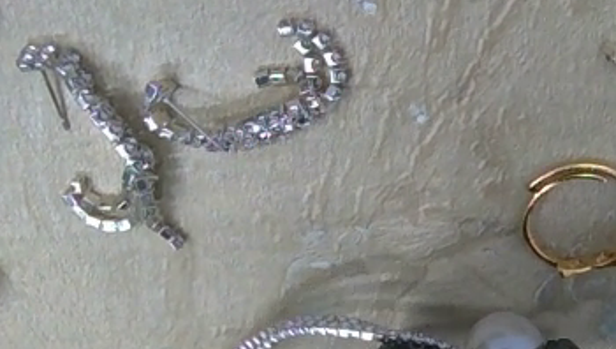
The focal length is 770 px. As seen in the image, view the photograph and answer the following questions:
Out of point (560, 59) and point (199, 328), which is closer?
point (560, 59)

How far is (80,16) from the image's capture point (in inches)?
5.12

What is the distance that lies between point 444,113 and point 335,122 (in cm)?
1.8

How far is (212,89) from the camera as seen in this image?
0.132m

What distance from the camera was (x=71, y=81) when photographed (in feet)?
0.437

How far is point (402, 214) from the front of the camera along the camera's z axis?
0.136 meters

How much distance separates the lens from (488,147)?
0.416 feet

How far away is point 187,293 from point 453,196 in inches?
2.18

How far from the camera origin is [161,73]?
0.132m

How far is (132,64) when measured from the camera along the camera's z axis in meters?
0.132

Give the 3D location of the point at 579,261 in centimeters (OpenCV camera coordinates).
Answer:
(4.9, 1.5, 13.2)

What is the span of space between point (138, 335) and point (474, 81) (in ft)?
0.280

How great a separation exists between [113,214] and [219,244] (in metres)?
0.019

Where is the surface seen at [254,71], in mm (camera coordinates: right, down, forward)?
(-8, -16, 129)

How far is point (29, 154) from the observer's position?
0.144 metres

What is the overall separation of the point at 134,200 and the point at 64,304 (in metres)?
0.031

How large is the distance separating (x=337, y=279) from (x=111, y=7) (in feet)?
0.190

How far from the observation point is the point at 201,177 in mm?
140

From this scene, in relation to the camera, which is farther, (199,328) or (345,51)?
(199,328)

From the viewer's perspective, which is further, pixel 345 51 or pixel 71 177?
pixel 71 177

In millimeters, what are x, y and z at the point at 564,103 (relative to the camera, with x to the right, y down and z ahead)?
(41, -12, 120)
